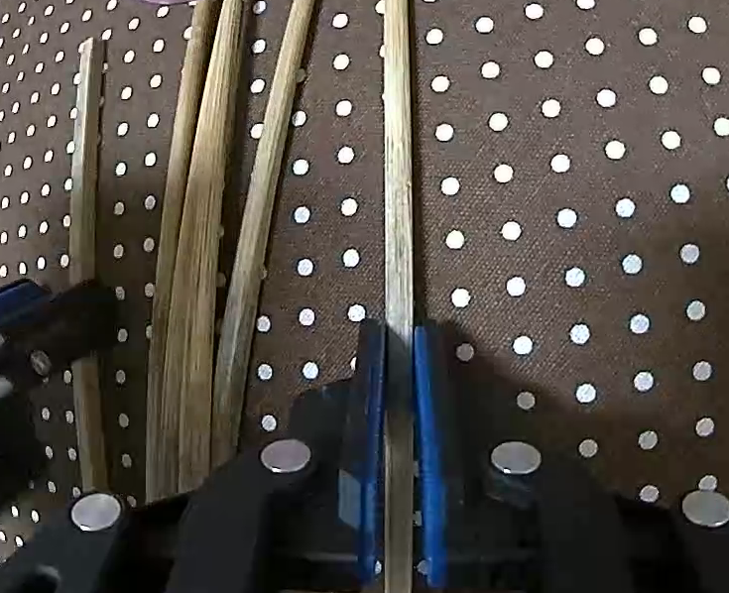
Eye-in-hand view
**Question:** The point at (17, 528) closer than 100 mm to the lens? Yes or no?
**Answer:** no

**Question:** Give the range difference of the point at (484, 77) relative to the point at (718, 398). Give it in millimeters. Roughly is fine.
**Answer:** 21 mm

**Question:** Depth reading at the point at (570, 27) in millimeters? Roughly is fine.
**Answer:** 125 mm

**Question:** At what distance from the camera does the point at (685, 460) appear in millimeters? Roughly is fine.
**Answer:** 114 mm

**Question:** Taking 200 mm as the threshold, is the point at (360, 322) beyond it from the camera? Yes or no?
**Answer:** no

